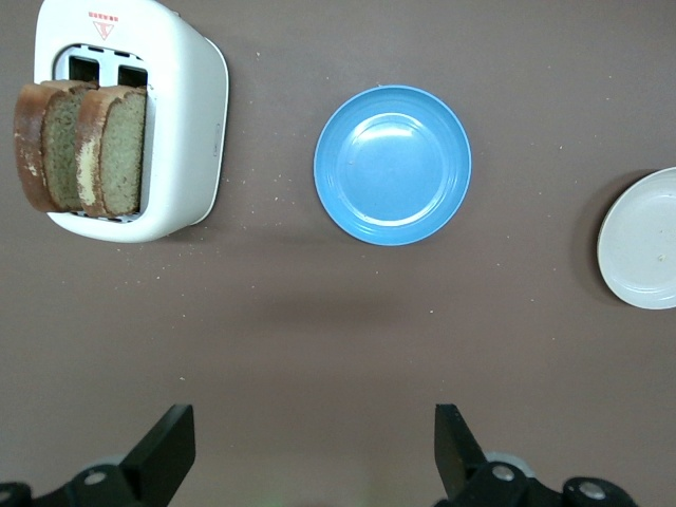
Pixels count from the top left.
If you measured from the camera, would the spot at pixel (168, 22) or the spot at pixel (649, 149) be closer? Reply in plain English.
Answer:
Going with the spot at pixel (168, 22).
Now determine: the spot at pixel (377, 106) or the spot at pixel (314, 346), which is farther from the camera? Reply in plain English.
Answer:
That would be the spot at pixel (314, 346).
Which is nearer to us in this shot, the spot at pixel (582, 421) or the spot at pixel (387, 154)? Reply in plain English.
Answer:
That's the spot at pixel (387, 154).
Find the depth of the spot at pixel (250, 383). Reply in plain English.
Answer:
Estimated at 61.1 centimetres.
